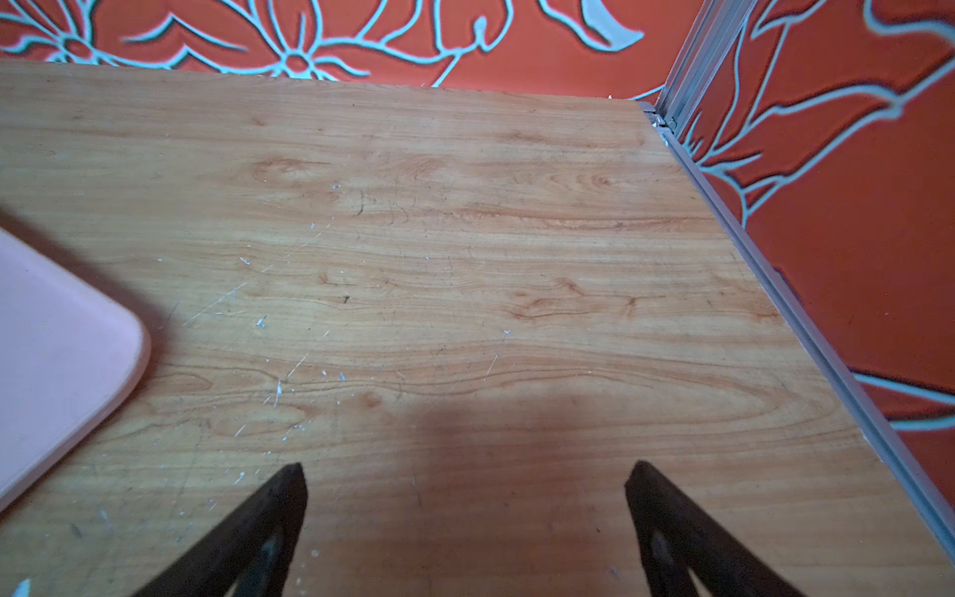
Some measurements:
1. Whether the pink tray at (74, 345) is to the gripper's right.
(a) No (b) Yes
a
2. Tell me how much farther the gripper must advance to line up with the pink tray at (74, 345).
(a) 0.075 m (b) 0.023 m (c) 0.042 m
a
